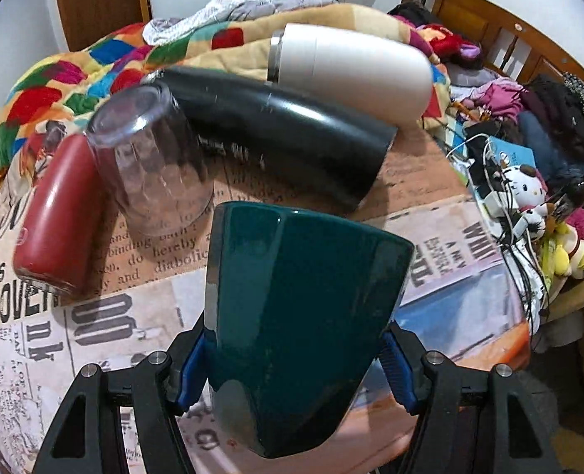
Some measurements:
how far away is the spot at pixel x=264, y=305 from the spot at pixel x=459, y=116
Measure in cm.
I'd say 88 cm.
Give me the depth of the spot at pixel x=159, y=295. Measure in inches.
Depth: 6 in.
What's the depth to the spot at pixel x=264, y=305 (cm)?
Approximately 6 cm.
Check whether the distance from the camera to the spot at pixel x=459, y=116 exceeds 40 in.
No
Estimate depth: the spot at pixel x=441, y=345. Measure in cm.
Roughly 13 cm.
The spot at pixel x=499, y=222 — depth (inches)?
I'd say 16 in.
